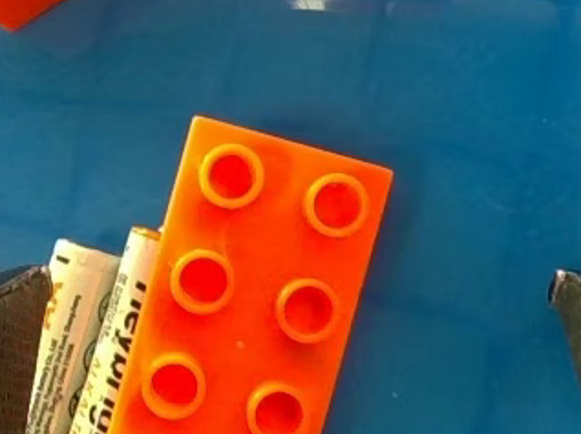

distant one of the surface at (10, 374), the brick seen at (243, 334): the brick seen at (243, 334)
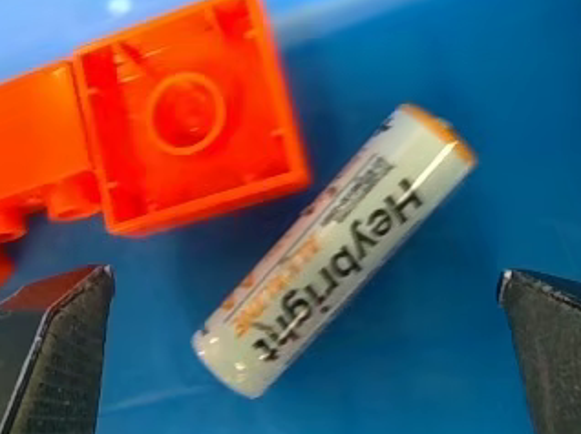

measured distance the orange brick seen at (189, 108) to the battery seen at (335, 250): 31mm
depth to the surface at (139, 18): 118mm
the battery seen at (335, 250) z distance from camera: 113mm
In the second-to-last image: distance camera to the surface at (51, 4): 144mm
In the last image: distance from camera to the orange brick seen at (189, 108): 111mm
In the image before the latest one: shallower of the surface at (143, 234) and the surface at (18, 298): the surface at (18, 298)
